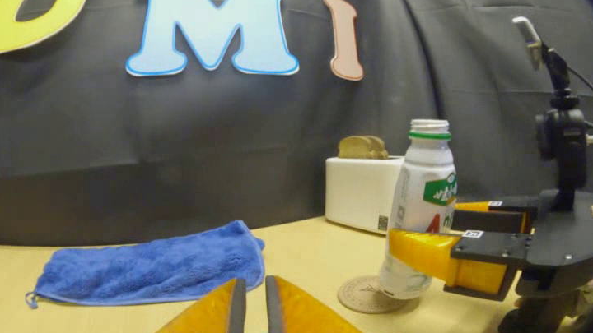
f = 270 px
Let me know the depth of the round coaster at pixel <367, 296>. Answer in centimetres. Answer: 29.4 cm.
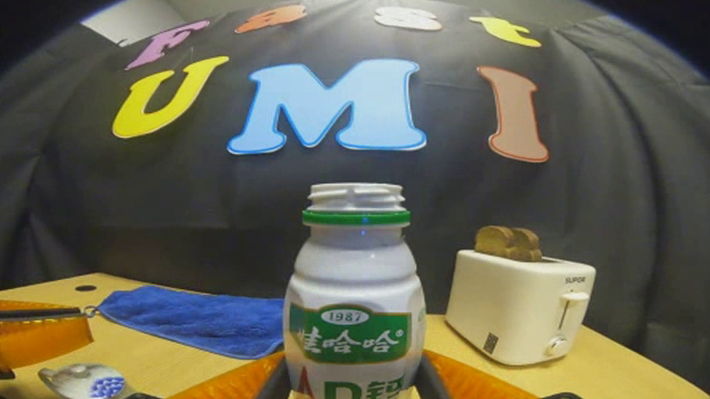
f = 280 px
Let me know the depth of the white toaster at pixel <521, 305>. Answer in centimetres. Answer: 25.4 cm.
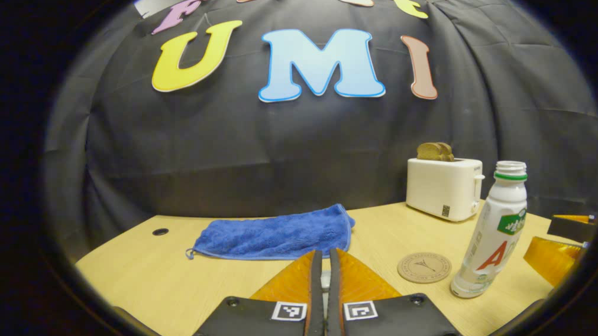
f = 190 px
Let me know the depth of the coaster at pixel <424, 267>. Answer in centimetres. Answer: 22.3 cm.
